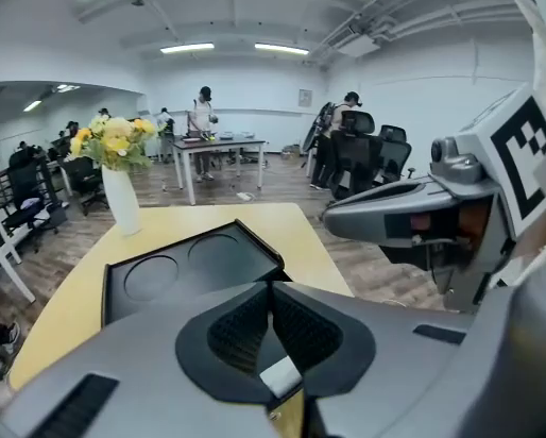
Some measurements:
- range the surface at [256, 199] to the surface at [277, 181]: 88 centimeters
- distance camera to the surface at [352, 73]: 296 centimeters
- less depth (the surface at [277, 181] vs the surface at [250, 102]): the surface at [277, 181]
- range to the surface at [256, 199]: 219 centimeters
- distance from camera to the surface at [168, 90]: 325 centimeters
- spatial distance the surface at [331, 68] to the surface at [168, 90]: 498 centimeters
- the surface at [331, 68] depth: 368 centimeters
